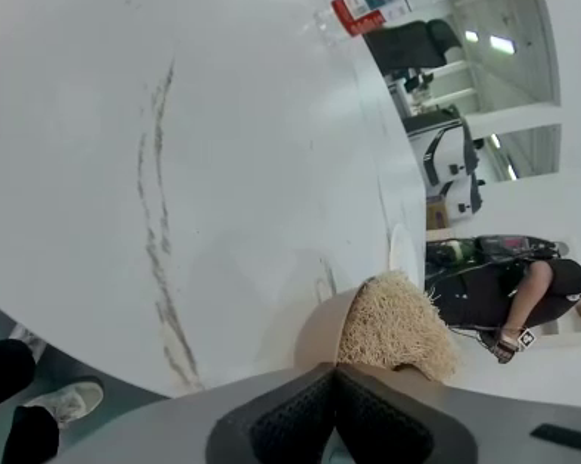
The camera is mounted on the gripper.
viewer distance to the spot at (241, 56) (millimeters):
152
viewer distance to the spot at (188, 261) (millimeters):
107
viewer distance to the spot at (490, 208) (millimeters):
2073
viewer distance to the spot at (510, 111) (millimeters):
1679
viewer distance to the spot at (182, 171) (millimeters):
112
